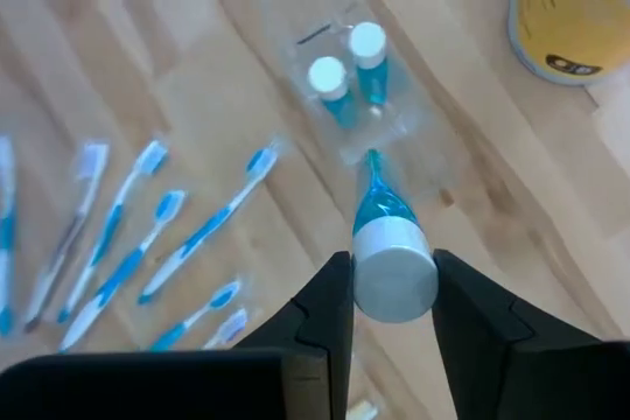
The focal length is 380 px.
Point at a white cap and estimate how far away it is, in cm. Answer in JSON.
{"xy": [396, 281], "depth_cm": 9.5}
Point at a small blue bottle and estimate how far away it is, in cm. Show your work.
Location: (368, 40)
Edge pixels: (355, 64), (386, 62)
Size in the image = sqrt((386 - 355)**2 + (64 - 62)**2) = 31 px
Physical size ~ 2.0 cm
Distance from the camera = focal length * physical size / size in the image = 380 * 2.0 / 31 = 24.5 cm
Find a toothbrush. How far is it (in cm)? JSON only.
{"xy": [170, 204], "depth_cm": 33.4}
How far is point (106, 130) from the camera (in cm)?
34.3
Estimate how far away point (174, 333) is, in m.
0.330
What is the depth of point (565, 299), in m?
0.312
